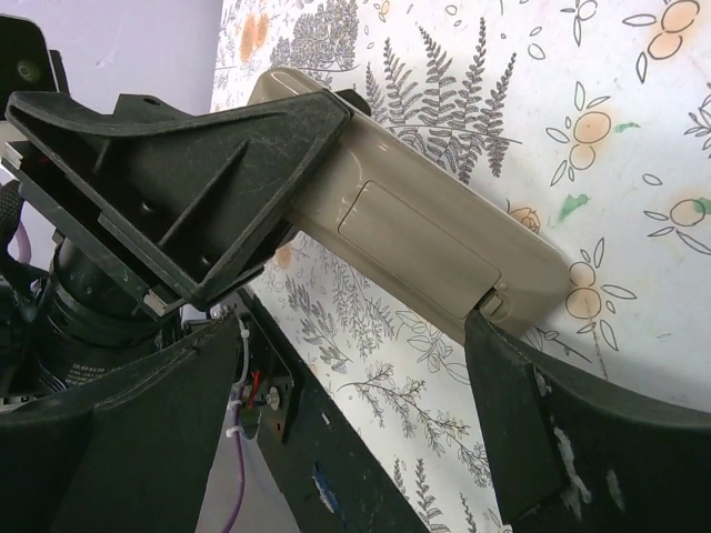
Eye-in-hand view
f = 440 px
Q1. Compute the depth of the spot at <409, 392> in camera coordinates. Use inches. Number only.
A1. 9.0

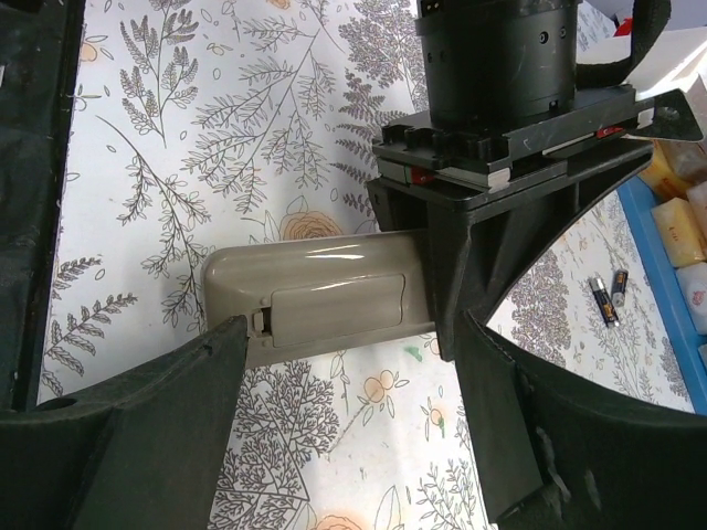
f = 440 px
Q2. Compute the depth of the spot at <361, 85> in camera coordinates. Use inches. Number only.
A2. 11.5

